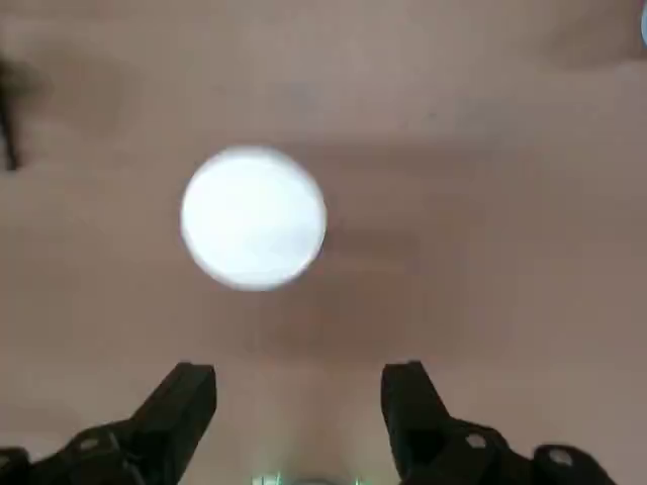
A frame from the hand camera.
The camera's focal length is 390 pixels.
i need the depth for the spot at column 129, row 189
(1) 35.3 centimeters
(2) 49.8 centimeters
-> 2
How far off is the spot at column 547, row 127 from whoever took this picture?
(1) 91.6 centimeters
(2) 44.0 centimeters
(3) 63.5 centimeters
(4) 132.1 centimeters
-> 2
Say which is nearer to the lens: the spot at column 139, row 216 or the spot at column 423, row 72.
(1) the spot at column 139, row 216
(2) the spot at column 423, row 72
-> 2
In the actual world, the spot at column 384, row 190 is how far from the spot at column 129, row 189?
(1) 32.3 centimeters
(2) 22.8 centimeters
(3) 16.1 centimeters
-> 1
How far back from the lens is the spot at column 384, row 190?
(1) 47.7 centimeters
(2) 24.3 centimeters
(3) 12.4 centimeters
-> 1
